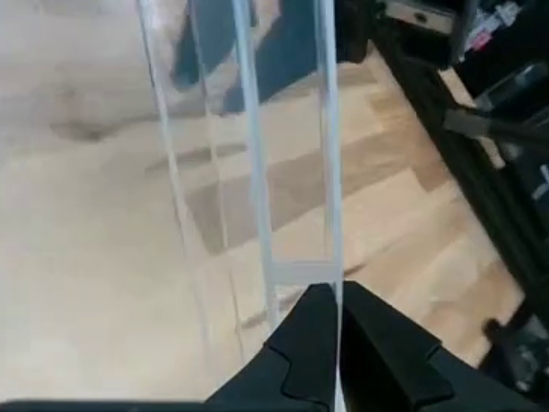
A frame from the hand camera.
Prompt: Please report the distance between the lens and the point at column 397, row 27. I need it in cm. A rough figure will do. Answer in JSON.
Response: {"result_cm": 24}

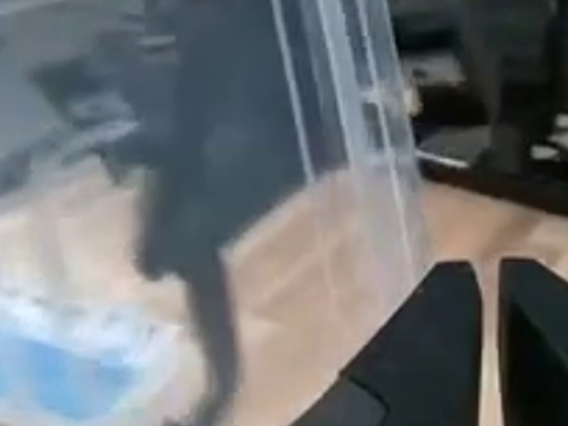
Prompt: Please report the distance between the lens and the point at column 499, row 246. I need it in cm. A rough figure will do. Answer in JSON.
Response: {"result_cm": 65}

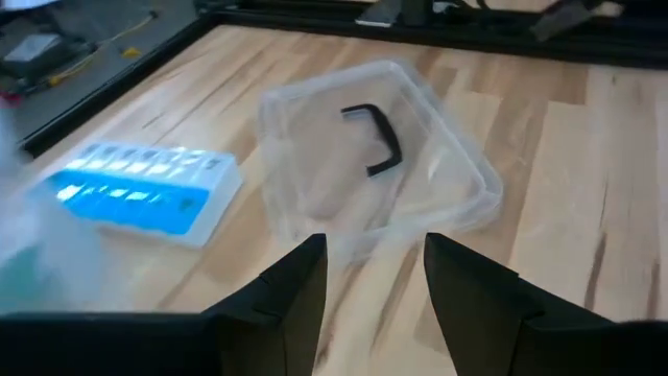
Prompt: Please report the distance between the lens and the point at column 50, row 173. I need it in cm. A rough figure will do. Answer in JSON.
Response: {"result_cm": 40}

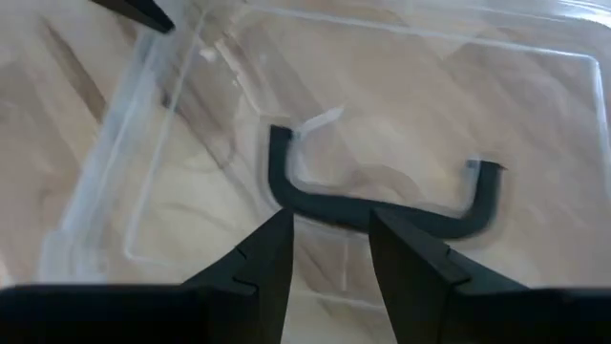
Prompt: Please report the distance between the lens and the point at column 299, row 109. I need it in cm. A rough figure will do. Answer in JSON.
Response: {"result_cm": 16}

